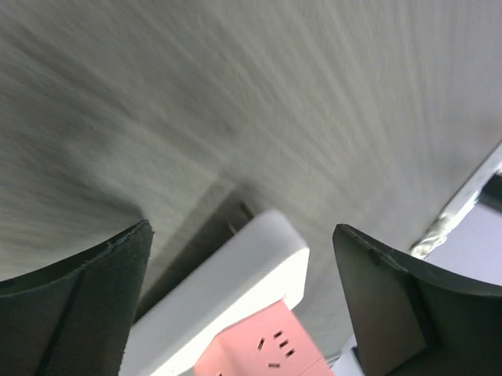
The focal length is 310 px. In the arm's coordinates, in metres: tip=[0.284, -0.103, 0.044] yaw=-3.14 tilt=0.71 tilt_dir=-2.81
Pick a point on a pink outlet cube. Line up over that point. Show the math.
Pink outlet cube: at (267, 344)
Going straight down, the gripper lands at: (205, 192)
Error right in the image ≈ 0.001 m
Error up in the image ≈ -0.088 m
Image right, in the arm's axes = (cos(yaw), sin(yaw)) = (cos(-3.14), sin(-3.14)) = (-1.000, -0.002)
Image up, in the arm's axes = (-sin(yaw), cos(yaw)) = (0.002, -1.000)
Move = error right · image right + error up · image up = 0.001 · (-1.000, -0.002) + (-0.088) · (0.002, -1.000) = (-0.001, 0.088) m
New position = tip + move = (0.284, -0.103) + (-0.001, 0.088) = (0.283, -0.015) m
Length of the move = √((-0.001)² + 0.088²) = 0.088 m
Lined up already (within 0.02 m)? 0.088 ≥ 0.02, so no
